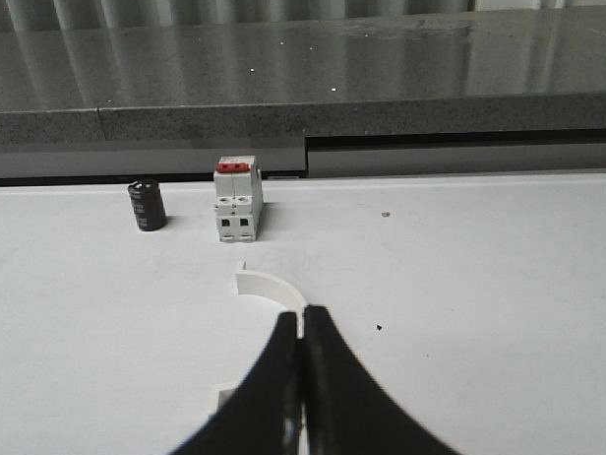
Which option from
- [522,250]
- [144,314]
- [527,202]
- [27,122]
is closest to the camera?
[144,314]

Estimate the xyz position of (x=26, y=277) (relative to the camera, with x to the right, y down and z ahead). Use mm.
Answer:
(-251, 45, 442)

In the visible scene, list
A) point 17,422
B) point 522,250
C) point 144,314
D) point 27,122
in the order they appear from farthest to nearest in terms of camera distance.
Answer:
point 27,122 → point 522,250 → point 144,314 → point 17,422

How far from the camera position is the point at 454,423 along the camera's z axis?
29.5 cm

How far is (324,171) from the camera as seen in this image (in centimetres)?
58.8

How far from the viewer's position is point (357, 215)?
507 millimetres

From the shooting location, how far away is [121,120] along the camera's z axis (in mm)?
538

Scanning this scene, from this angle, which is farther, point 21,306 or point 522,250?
point 522,250

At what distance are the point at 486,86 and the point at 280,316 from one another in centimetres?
50.7

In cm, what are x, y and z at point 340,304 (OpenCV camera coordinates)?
(3.0, 6.2, 39.0)

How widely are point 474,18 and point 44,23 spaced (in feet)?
2.910

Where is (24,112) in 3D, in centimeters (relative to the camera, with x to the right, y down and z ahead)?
(-31.3, -12.9, 54.2)

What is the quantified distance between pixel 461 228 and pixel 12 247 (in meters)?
0.444

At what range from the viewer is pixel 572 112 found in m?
0.510

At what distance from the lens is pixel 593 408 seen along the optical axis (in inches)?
11.77

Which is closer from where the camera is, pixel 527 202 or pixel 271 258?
pixel 271 258

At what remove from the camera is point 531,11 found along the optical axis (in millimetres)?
936

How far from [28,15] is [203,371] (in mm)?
1011

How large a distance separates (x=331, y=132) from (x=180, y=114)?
16.7cm

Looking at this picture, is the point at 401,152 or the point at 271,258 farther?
the point at 401,152

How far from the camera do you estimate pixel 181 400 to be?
0.318 metres

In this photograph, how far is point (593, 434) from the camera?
284 mm

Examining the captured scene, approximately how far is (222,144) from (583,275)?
0.388m
